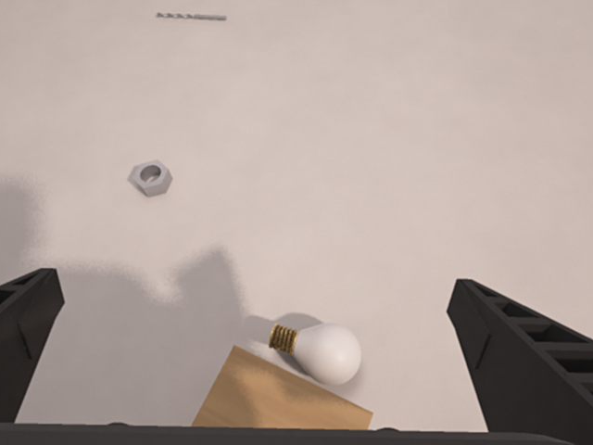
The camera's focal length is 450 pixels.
To center the drill bit on the tool axis, the gripper moves 5.5 cm left and 3.1 cm up.
Counting only the direction the gripper points, the bulb is ahead of the jaw tips by 4.5 cm.
To line the gripper up with the bulb, it needs to move 2.5 cm right.
To line the gripper up with pixel <287, 89>, it needs to move 1.7 cm right.
The side of the gripper that the nut is on is the left.
In the end effector's own frame, reaching pixel <66, 48> takes a move of 15.9 cm left, 0.9 cm up and 29.1 cm forward.
Along the tool axis, the nut sits beyond the tool tip by 16.5 cm.
Relative to the jaws, the side-to-side position of pixel <124, 170> is 8.9 cm left.
